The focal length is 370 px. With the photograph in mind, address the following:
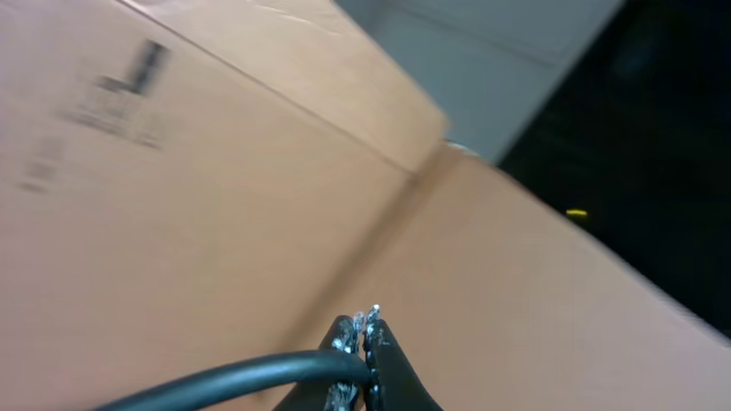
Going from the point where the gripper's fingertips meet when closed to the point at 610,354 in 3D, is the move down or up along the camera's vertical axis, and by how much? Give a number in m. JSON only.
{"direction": "down", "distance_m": 0.177}

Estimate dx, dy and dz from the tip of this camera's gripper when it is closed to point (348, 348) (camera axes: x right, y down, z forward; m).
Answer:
(-0.003, -0.004, -0.018)

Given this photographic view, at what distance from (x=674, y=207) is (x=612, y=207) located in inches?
7.66

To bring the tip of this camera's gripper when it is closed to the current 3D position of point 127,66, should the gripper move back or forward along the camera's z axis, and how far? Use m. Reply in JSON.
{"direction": "forward", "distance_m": 0.290}

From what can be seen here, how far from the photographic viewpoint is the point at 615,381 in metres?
0.503

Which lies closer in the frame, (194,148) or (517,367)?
(194,148)

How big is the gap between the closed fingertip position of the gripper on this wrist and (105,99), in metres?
0.434

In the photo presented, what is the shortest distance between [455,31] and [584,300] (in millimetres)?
1132

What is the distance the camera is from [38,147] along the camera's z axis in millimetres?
393

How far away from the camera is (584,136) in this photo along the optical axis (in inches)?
61.35

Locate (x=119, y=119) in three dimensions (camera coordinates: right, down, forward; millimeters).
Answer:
(-278, -98, 414)

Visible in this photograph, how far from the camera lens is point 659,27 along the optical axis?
1.481 m

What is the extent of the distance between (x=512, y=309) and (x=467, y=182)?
270 mm

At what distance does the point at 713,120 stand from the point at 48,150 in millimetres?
1901

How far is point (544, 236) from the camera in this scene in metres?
0.636

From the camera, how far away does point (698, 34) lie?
1.419 metres

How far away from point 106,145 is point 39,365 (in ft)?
1.299

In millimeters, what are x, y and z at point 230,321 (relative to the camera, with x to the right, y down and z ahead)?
(-275, 233, 746)

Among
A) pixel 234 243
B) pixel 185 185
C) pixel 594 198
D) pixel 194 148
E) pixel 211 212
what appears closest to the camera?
pixel 194 148

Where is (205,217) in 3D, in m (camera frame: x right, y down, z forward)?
(-0.247, 0.017, 0.566)

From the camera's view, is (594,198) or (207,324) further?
(594,198)

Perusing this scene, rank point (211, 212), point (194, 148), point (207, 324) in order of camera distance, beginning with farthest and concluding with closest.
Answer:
1. point (207, 324)
2. point (211, 212)
3. point (194, 148)

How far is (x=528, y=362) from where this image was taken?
573mm

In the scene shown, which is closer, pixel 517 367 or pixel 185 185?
pixel 185 185

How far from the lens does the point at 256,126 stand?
0.518 meters

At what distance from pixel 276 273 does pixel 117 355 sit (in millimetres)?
301

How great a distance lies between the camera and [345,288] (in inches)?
33.20
